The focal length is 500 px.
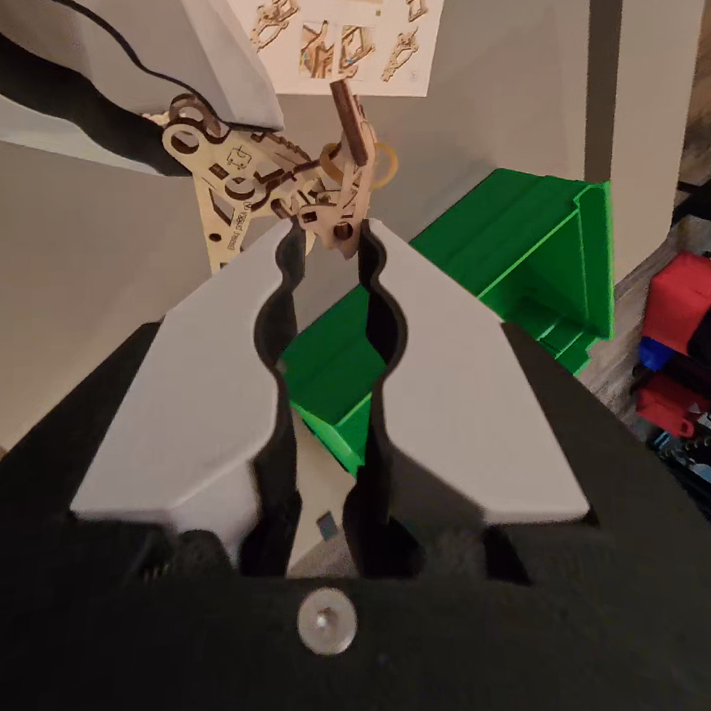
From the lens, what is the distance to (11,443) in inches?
12.90

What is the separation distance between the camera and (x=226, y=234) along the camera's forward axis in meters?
0.17

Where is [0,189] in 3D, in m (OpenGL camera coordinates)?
(-0.184, 0.087, -0.242)

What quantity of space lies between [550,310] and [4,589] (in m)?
0.57

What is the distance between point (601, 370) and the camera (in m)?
2.73

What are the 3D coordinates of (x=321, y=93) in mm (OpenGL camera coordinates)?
(-23, 176, -311)

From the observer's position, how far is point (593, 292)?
496mm

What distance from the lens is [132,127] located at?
0.433 feet

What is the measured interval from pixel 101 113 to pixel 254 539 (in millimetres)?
334

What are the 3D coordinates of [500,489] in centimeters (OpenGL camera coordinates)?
(1.9, -1.6, -7.1)

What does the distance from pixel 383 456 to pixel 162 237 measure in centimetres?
27.6

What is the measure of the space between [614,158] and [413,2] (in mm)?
352

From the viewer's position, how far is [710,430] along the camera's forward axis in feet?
10.73

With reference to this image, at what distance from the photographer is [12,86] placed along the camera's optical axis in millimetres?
105

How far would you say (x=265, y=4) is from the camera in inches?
10.20

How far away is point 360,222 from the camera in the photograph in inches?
5.04
